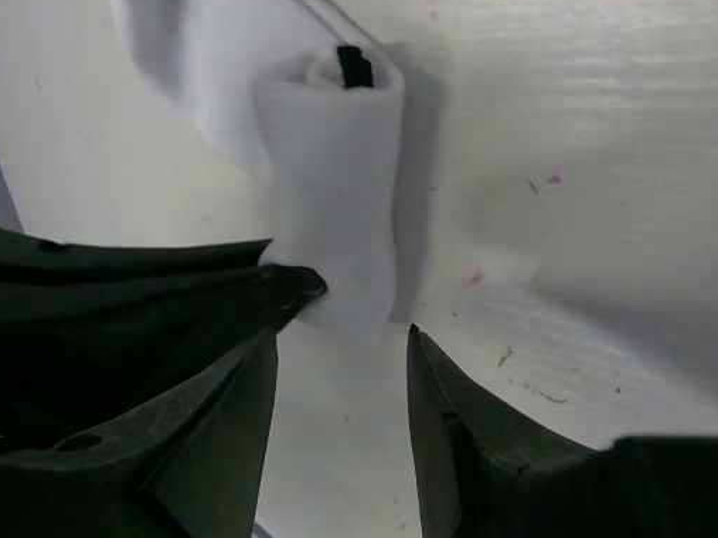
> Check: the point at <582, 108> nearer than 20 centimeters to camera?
yes
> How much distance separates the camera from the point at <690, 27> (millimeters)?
Looks like 110 millimeters.
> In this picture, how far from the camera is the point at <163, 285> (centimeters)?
I'd say 16.4 centimeters.
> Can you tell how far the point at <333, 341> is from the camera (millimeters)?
Somewhere near 244 millimeters.
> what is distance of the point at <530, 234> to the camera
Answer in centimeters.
Its depth is about 15.4 centimeters.
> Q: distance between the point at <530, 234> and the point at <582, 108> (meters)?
It's about 0.037 meters.
